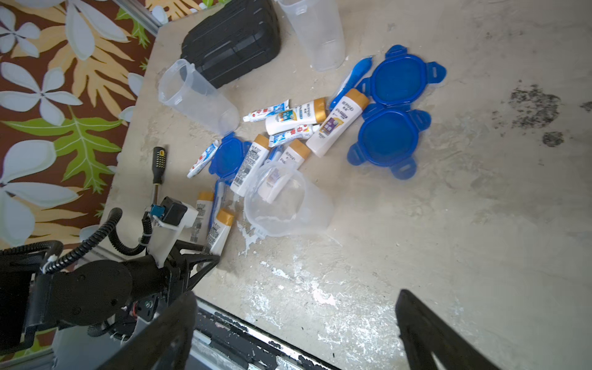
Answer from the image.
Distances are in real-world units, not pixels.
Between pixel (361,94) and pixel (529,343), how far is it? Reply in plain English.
Straight line: 355 millimeters.
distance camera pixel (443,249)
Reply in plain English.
I'd estimate 276 millimeters.
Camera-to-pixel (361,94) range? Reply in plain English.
Close to 343 millimeters.
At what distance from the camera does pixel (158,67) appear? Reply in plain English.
676 millimeters from the camera.
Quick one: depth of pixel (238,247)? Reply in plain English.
410 millimeters or so.
